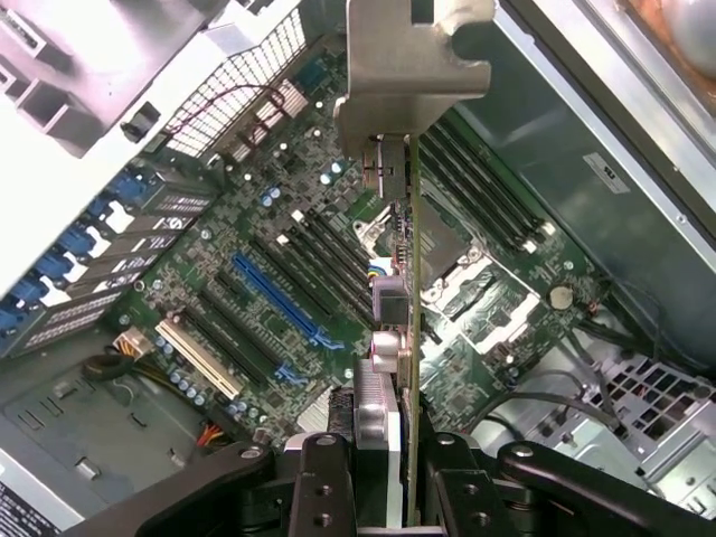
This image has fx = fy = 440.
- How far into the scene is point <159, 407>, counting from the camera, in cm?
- ~34.4 cm
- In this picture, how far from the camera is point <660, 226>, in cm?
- ~22.7 cm
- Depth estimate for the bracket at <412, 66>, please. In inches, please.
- ~3.2 in
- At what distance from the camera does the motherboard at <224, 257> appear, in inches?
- ~14.2 in
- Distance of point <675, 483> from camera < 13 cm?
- No
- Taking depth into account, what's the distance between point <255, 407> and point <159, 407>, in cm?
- ~7.6 cm
